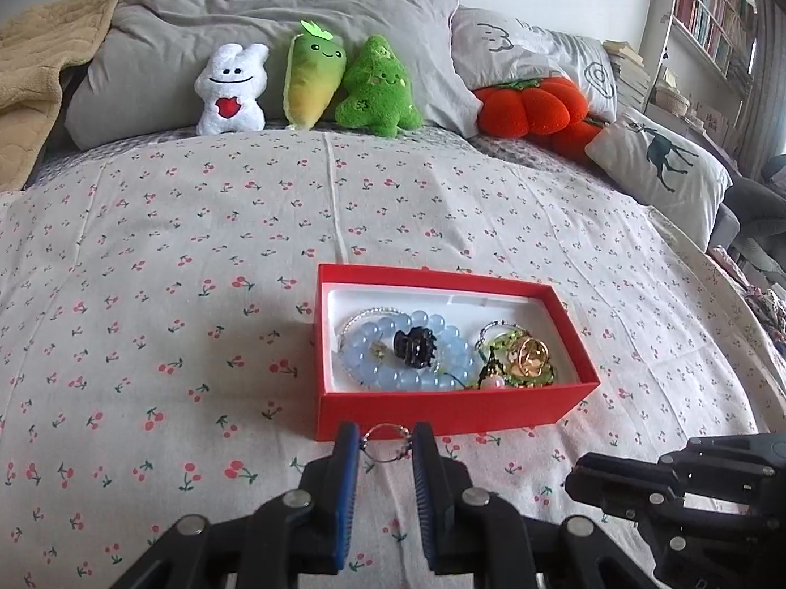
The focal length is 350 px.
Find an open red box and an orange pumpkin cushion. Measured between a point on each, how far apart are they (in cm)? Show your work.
Open red box: at (444, 408), depth ~ 18.3 cm
Orange pumpkin cushion: at (531, 107), depth ~ 62.8 cm
Difference in the image plane ~ 67.7 cm
Depth difference = 62.8 - 18.3 = 44.5 cm
Straight-line distance = sqrt(difference in the image plane**2 + depth difference**2) = sqrt(67.7**2 + 44.5**2) = 81.0 cm
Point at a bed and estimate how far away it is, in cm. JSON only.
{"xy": [114, 305], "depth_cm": 22.3}
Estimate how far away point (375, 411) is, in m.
0.17
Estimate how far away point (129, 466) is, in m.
0.15
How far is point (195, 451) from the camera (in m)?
0.17
